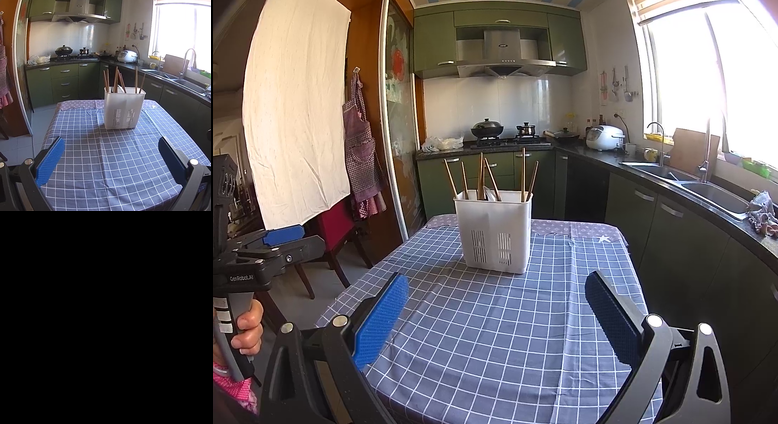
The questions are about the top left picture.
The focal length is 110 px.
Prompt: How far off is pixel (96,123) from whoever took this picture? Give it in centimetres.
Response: 47.5

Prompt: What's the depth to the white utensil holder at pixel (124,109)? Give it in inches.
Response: 15.9

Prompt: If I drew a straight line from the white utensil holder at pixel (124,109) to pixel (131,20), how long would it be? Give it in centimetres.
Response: 212.9

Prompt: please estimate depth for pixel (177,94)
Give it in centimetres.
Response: 85.5

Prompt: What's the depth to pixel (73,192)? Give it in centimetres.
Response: 21.3

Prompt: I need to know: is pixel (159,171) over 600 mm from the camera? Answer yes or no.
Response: no

